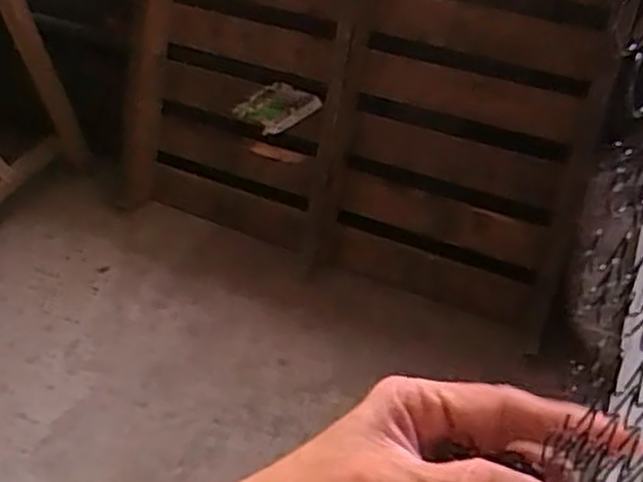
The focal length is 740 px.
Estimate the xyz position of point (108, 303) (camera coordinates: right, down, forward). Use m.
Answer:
(-0.422, 0.120, 1.505)

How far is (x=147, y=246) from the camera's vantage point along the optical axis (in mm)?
1616

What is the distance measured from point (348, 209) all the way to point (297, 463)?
129.9 cm

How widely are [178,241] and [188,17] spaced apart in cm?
47.9

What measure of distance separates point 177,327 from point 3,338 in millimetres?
323

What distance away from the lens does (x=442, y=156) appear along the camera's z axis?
1409mm

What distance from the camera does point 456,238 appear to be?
144.2 cm

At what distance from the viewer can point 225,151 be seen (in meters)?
1.620

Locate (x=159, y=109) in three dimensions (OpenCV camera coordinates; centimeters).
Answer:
(-35.9, -29.5, 164.5)

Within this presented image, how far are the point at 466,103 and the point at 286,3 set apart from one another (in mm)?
408

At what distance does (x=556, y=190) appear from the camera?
4.445 ft

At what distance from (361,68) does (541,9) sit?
35.0cm

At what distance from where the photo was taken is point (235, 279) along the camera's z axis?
61.87 inches

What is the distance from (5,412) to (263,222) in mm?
622

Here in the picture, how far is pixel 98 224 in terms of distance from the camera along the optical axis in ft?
5.395

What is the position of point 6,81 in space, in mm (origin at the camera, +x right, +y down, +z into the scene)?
(-669, -342, 1580)

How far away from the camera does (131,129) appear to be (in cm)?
168.4

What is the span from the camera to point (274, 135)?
155.7 cm
